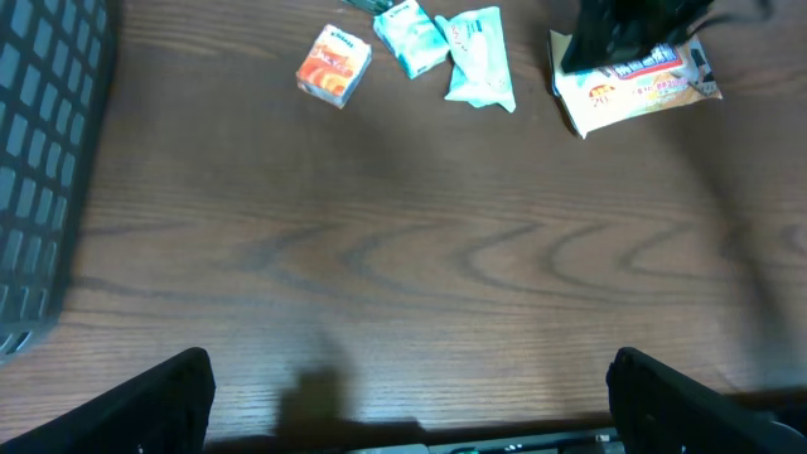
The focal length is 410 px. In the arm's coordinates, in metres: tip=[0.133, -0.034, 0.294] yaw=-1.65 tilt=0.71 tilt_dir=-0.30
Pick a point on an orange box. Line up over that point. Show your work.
Orange box: at (341, 56)
Going straight down, the gripper lands at: (342, 337)
Error right in the picture ≈ -0.016 m
Error up in the picture ≈ 0.281 m
Picture right, in the arm's axes = (cos(yaw), sin(yaw)) = (cos(-1.65), sin(-1.65)) = (-0.079, -0.997)
Picture up, in the arm's axes = (-sin(yaw), cos(yaw)) = (0.997, -0.079)
Move = error right × picture right + error up × picture up = -0.016 × (-0.079, -0.997) + 0.281 × (0.997, -0.079) = (0.281, -0.006) m
Target = tip + move = (0.133, -0.034) + (0.281, -0.006) = (0.414, -0.040) m
Distance to move = √(0.281² + (-0.006)²) = 0.281 m
Lined up before moving (within 0.02 m)? 0.281 ≥ 0.02, so no
